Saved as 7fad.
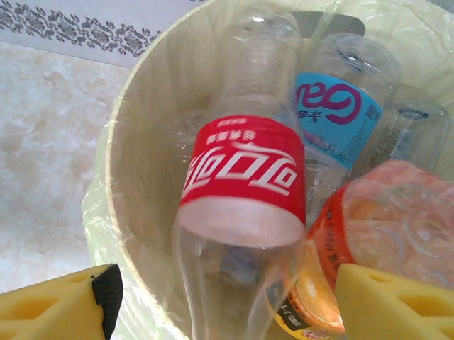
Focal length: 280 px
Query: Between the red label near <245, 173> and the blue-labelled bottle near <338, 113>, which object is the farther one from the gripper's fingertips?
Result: blue-labelled bottle
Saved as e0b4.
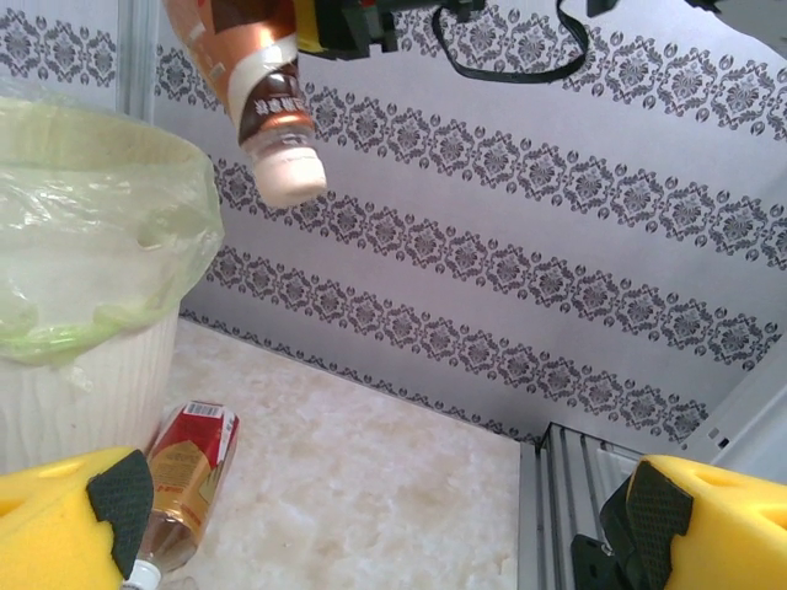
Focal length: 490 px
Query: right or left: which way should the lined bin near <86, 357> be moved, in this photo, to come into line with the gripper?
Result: right
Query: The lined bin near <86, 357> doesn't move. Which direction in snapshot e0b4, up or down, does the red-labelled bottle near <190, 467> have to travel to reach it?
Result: up
